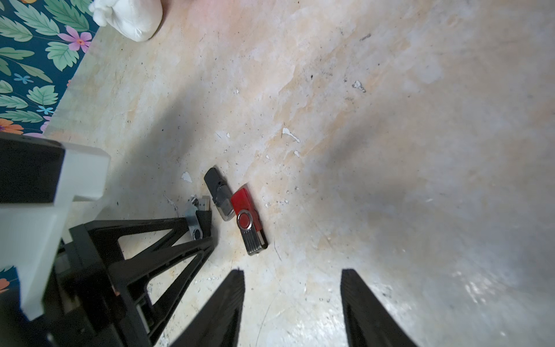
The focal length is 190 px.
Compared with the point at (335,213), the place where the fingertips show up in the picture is lower.
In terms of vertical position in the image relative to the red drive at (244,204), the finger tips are further down.
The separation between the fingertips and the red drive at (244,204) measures 10 centimetres.
